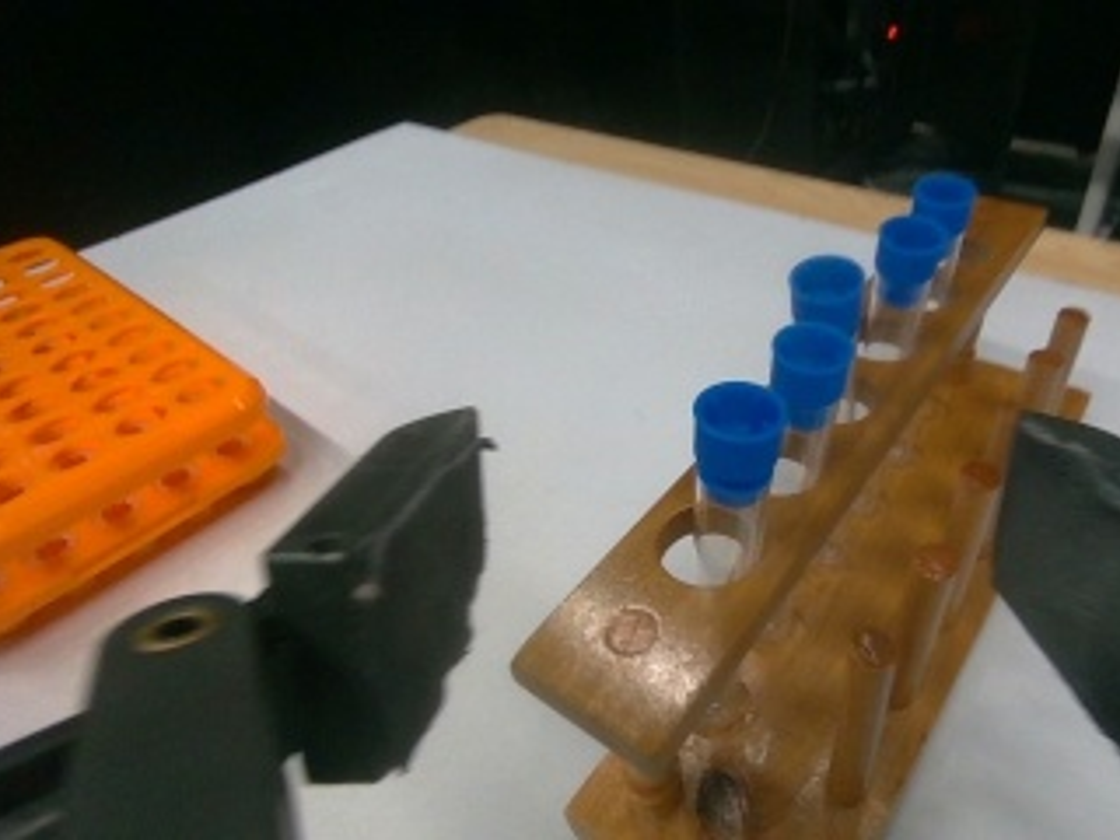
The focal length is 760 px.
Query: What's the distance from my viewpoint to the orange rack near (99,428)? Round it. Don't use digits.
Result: Twenty-seven centimetres.
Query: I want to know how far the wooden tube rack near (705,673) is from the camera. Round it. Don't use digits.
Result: Fourteen centimetres.
